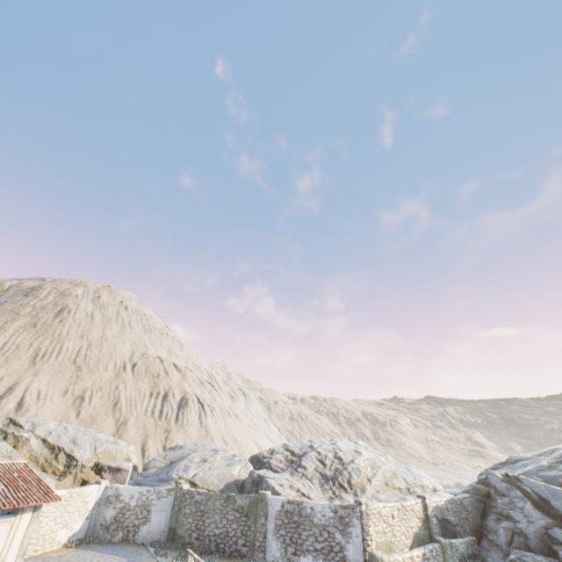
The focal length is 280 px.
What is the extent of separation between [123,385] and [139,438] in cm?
1392

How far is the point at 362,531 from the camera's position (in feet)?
49.8

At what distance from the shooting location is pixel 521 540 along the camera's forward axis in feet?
51.2

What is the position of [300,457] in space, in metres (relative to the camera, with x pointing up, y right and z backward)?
(-16.31, 1.82, -25.91)

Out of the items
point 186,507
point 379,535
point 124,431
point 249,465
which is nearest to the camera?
point 379,535

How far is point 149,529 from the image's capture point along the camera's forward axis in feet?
61.3

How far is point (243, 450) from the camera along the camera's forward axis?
4850 cm

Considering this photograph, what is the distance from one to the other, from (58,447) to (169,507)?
10.5 m

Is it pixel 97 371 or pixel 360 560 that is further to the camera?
pixel 97 371

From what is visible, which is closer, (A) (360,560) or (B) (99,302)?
(A) (360,560)

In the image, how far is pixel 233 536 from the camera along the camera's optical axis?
17.1 m

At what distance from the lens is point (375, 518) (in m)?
16.0

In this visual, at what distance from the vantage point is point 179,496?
19203 mm

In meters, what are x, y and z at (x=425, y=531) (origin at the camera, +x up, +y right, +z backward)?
(-15.77, 9.08, -17.67)

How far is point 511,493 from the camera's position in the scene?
17953 mm

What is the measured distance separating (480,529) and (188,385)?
52.5 meters

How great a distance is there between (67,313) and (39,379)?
22908 mm

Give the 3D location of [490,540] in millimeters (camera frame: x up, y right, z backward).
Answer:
(-16348, 13194, -17703)

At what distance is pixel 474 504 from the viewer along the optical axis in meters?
19.5

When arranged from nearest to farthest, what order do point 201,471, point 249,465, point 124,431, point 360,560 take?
point 360,560, point 201,471, point 249,465, point 124,431

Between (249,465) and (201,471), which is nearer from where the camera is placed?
(201,471)

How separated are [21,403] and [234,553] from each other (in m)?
37.9

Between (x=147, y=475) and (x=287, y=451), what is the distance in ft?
41.4
